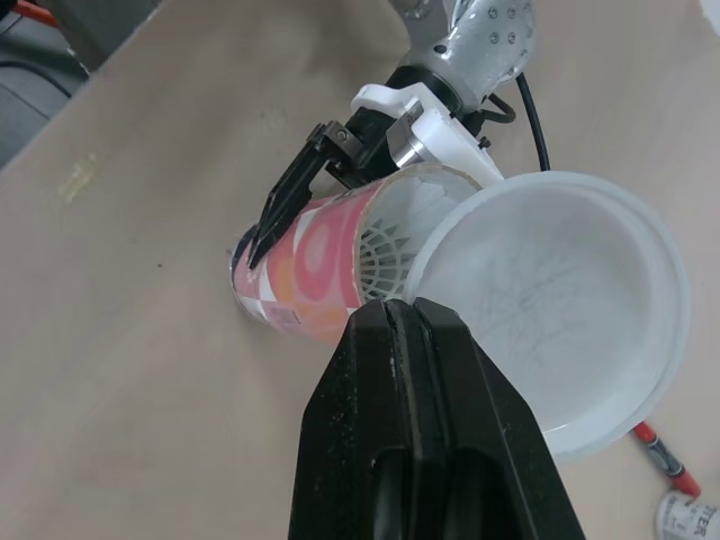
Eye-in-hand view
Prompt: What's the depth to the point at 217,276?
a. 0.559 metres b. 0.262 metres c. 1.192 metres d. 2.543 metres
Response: b

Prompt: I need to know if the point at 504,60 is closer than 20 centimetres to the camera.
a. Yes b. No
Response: b

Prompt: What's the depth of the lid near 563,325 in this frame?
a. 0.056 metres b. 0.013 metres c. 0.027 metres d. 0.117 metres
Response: d

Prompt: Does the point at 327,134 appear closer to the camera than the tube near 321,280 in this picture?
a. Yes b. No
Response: b

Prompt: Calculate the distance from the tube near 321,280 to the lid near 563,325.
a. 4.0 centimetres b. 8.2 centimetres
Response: b

